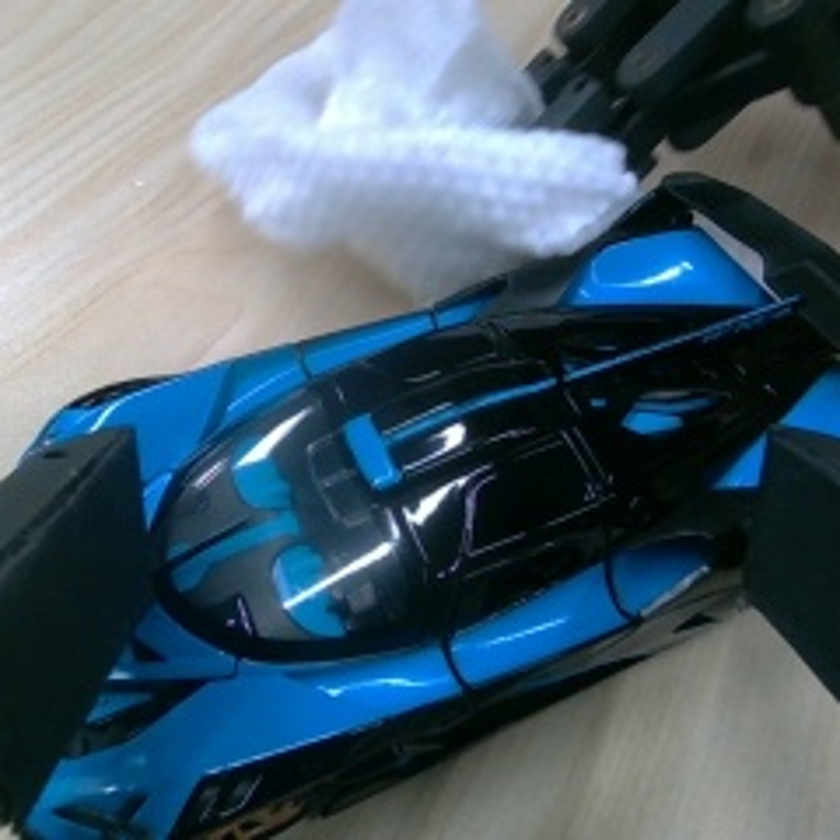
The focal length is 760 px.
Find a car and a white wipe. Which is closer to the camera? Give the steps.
Car: pixel (449, 481), depth ≈ 9.8 cm
White wipe: pixel (376, 159), depth ≈ 13.4 cm
Comparison: 9.8 < 13.4
Answer: car
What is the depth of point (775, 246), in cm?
12.8
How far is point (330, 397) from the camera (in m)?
0.109
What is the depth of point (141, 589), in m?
0.100
